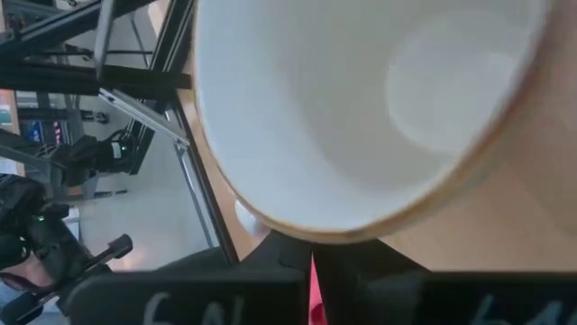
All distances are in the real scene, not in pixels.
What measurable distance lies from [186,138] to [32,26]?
0.741ft

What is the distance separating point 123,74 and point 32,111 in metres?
3.937

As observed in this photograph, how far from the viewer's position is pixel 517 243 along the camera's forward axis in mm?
136

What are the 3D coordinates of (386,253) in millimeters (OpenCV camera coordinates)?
(21, 20, 63)

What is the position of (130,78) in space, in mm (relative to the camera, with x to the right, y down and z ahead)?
(-252, -132, 464)

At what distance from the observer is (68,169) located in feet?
1.834

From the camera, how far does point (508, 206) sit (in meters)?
0.137

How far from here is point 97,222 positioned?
13.022ft

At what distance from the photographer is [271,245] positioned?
0.221 ft

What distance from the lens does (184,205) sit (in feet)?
7.860

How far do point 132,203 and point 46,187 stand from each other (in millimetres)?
3109

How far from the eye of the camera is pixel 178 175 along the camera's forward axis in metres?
2.425

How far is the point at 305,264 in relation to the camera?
0.198 ft

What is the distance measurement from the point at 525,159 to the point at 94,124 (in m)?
4.331

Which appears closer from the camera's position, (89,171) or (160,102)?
(160,102)

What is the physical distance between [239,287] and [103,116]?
4.439 metres

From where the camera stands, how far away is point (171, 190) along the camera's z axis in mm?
2544

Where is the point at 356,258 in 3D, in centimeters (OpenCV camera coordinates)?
(1.5, 2.1, 6.4)

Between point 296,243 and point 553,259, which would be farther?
point 553,259

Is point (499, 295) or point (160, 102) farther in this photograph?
point (160, 102)

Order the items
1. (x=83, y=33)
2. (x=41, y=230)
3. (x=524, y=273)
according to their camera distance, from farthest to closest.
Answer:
(x=41, y=230), (x=83, y=33), (x=524, y=273)

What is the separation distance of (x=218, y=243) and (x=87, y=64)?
1.056 ft

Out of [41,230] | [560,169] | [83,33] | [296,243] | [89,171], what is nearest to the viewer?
[296,243]
